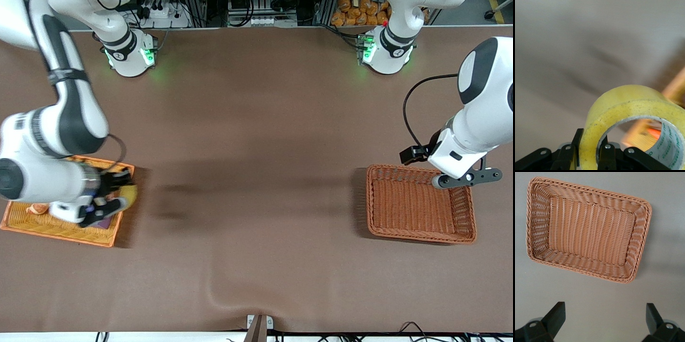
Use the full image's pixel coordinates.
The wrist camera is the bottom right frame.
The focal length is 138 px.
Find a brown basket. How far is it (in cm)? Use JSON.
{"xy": [640, 239], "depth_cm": 37.9}
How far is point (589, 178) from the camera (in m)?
0.41
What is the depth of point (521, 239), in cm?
48.1
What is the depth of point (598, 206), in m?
0.42
